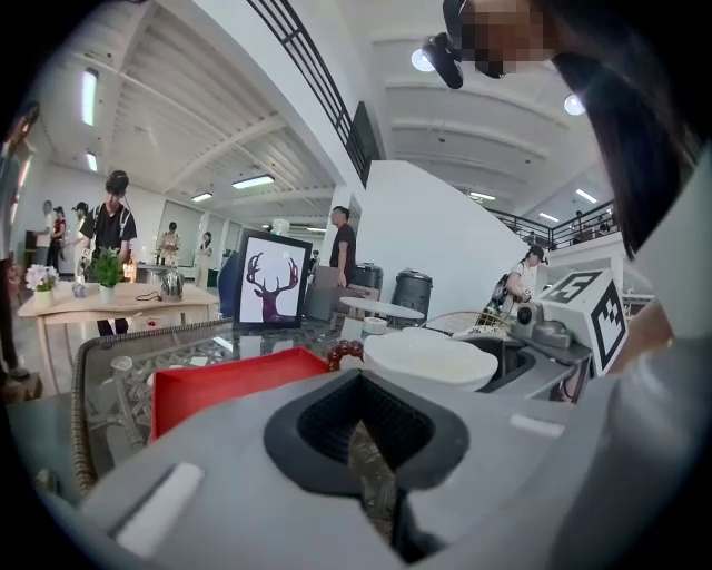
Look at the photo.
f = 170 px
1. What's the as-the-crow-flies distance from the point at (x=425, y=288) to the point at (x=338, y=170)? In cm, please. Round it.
222 cm
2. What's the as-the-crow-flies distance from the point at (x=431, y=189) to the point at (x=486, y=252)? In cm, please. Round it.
161 cm
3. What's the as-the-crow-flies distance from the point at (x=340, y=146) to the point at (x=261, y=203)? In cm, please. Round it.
314 cm
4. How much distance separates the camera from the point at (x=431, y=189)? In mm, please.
2913 mm
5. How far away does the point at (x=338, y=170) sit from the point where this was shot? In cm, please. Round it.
222 cm
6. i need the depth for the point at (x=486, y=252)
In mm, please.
2654 mm
